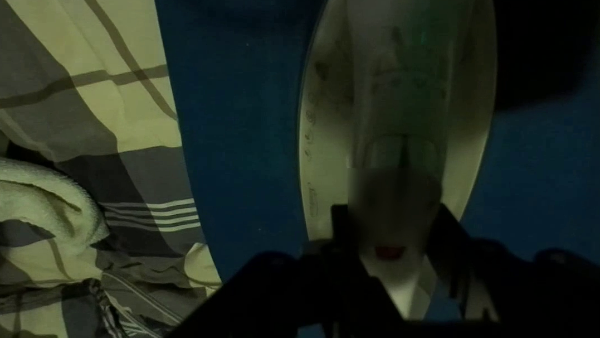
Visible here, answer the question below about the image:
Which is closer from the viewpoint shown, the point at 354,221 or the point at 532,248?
the point at 354,221

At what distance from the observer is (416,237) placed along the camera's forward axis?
142 millimetres

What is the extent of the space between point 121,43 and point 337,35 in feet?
0.63

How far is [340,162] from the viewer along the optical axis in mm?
216

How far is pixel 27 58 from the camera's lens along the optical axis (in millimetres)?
329

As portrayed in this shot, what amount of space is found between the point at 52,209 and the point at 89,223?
1.47 inches

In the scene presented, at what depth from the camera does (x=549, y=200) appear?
0.28 m

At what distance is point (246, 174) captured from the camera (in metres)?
0.33

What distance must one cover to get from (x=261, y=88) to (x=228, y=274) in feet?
0.73

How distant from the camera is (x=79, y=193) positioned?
431mm

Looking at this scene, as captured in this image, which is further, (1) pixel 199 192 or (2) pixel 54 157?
(2) pixel 54 157

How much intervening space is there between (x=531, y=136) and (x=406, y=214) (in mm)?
164

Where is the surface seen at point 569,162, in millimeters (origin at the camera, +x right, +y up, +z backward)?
(175, 4, -258)

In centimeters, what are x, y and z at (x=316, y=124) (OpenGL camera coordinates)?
(0.8, 2.3, -20.9)

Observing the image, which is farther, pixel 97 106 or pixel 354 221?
pixel 97 106

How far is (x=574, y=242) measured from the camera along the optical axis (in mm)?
295

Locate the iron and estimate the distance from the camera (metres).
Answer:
[403, 57], 0.136 metres

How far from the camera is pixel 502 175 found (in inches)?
10.89
